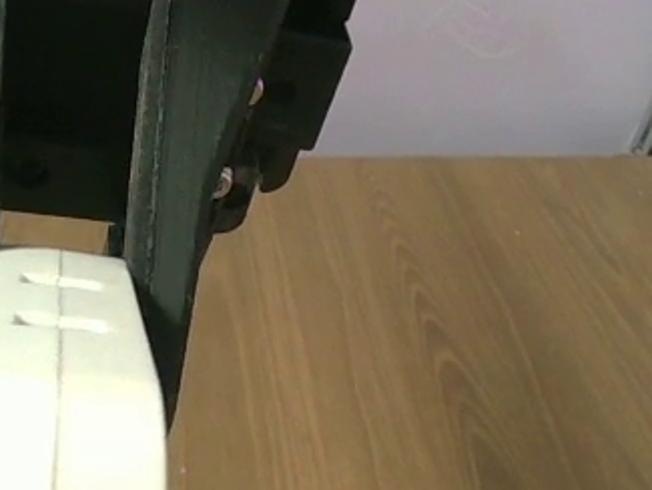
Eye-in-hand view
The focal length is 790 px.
Q1. Estimate how far the surface at 265,95 lies from the surface at 396,260 in the physical scene. Measure in centimetres. No need to be exact. Don't use digits.
A1. forty-one centimetres

Q2. Let me know the depth of the surface at 634,288. Measure in centimetres. No need to be exact. Don't use digits.
A2. fifty-seven centimetres

Q3. As seen in the photo, which lies farther from the camera: the surface at 311,117 or the surface at 396,260?
A3. the surface at 396,260

Q4. From the camera, how far is the surface at 472,350? Measure in centimetres. No need to be exact. Don't use digits.
A4. fifty centimetres

Q5. Let me know whether the surface at 265,95 is farther from the camera than 9 centimetres. Reply YES or NO.
A5. YES

Q6. How far into the scene is the surface at 576,119, counting from the camera? Measure in centimetres. No need to be exact. Don't use digits.
A6. seventy-six centimetres

